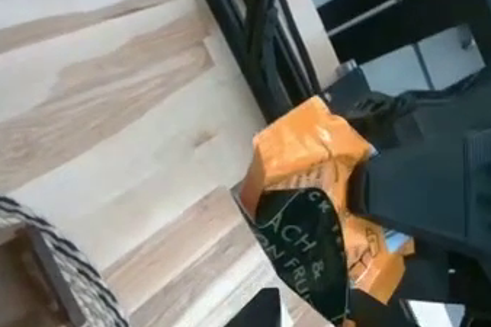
Prompt: What's the biggest dimension of the dark label in cm? Just the number.
Response: 3.0

Prompt: What's the actual width across the dark label in cm? Just the number.
Response: 1.6

Prompt: I want to know how far the dark label is from the camera. Answer in cm. Just the number.
Response: 10.2

